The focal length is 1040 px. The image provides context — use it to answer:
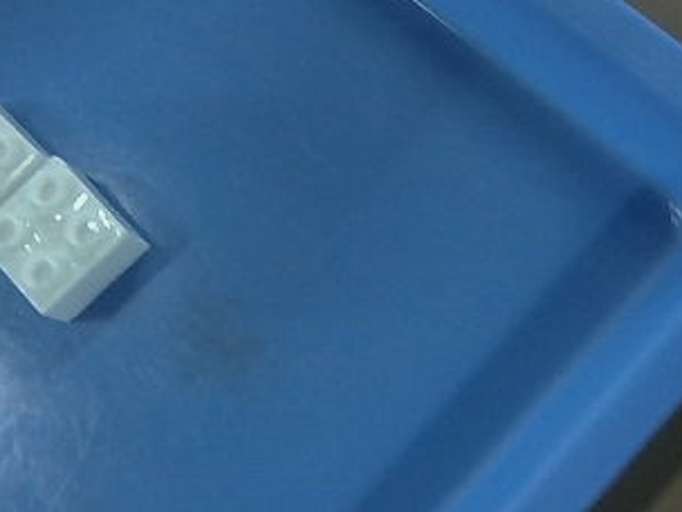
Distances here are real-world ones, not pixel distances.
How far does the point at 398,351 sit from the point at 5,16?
0.157 metres

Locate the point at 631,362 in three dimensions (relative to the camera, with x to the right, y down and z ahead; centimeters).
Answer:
(6.9, 2.5, 24.7)

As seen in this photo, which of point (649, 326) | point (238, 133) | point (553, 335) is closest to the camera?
point (649, 326)

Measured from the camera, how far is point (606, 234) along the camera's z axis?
279 mm

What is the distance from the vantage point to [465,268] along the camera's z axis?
284 mm

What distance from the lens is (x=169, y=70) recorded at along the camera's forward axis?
30.5 centimetres

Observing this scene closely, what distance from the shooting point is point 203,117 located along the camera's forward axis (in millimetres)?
301

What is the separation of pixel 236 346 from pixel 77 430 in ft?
0.166

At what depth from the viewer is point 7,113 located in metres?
0.301

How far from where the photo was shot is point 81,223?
0.936 feet

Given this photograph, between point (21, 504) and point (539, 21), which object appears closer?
point (539, 21)

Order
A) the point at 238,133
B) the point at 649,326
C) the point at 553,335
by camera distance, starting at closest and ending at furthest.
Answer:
the point at 649,326 → the point at 553,335 → the point at 238,133

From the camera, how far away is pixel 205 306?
0.293 m

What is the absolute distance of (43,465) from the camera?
29.3cm

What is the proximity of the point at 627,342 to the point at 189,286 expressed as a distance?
0.120 meters

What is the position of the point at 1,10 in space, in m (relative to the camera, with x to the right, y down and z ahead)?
(-0.104, -0.075, 0.316)

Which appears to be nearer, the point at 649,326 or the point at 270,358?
the point at 649,326

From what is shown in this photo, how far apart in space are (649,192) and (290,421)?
4.53 inches

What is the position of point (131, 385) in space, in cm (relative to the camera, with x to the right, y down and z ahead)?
(-5.9, 3.6, 29.3)

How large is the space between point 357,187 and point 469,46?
0.051m

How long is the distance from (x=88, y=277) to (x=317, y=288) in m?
0.063

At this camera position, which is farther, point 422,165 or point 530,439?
point 422,165

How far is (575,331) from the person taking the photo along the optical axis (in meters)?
0.277
